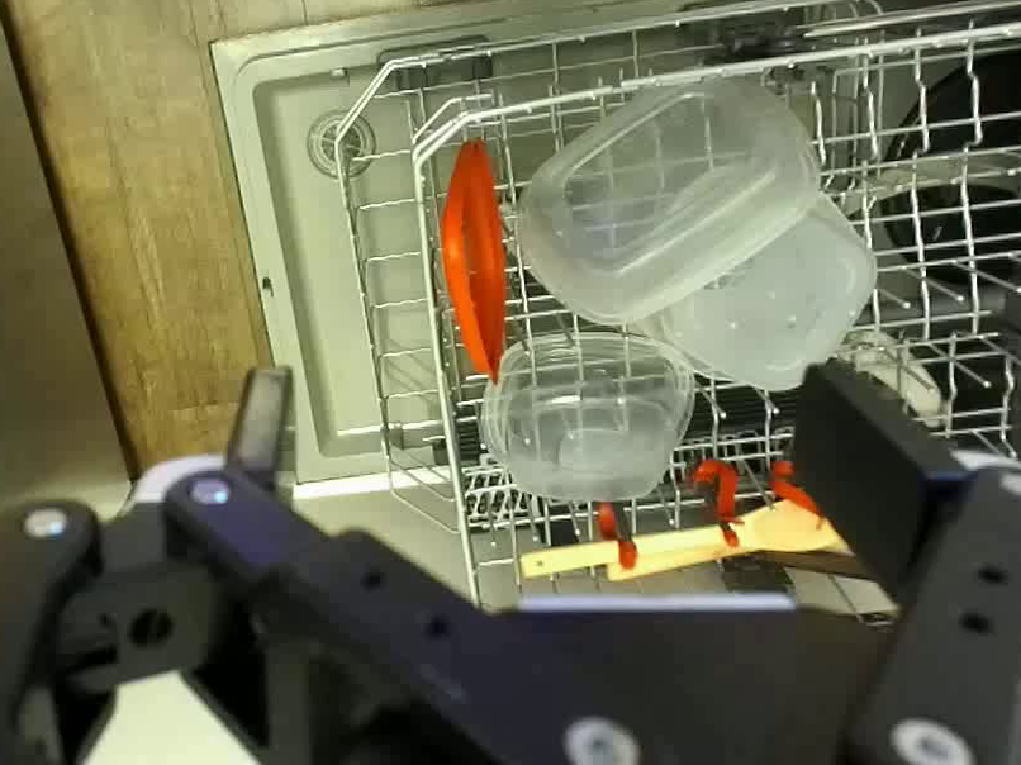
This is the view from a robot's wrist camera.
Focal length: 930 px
the lid at <682, 184> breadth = 6 in
the lid at <682, 184> actual length = 9 in
